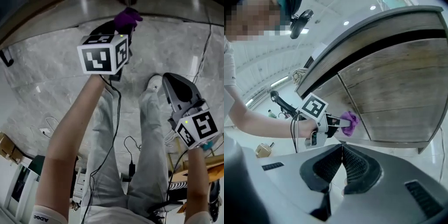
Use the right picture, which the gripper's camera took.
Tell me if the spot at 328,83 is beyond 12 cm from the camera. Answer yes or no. Yes
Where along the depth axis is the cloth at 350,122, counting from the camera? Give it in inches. Around 9.8 in
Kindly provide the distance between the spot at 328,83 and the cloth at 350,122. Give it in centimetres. Around 17.2 cm
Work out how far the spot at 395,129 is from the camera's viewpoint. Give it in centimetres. Around 20.7 cm
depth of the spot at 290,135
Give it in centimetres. Around 19.5 cm
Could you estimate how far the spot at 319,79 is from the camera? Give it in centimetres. Around 24.6 cm
